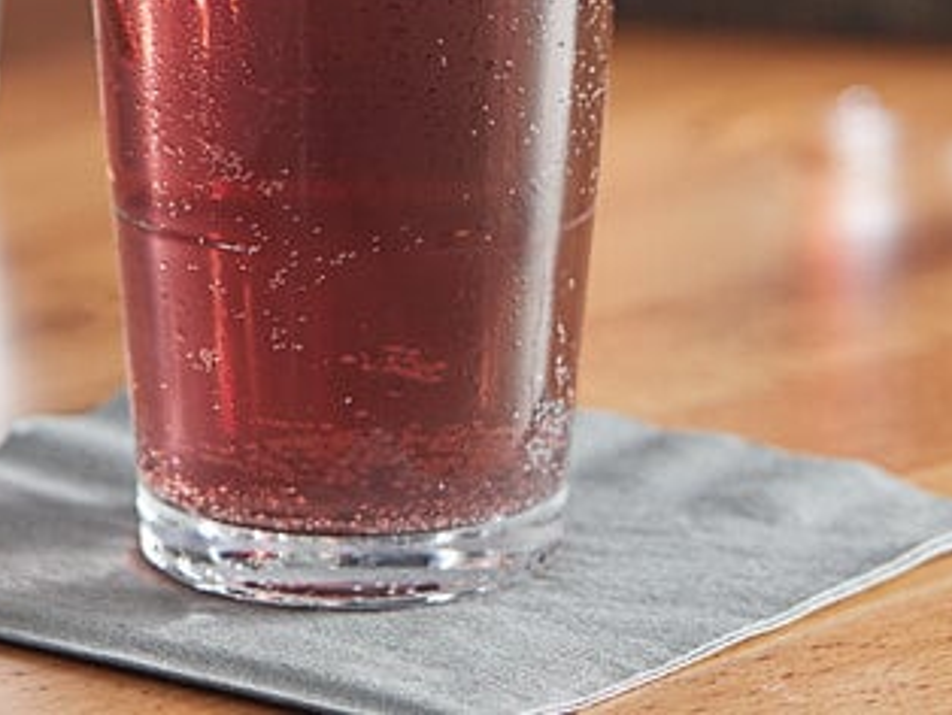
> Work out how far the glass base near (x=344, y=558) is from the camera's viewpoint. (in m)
approx. 0.819 m
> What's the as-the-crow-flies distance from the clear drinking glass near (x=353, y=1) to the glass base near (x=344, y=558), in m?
approx. 0.084 m
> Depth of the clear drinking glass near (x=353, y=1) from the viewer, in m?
approx. 0.803 m
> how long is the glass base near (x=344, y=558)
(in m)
approx. 0.059 m
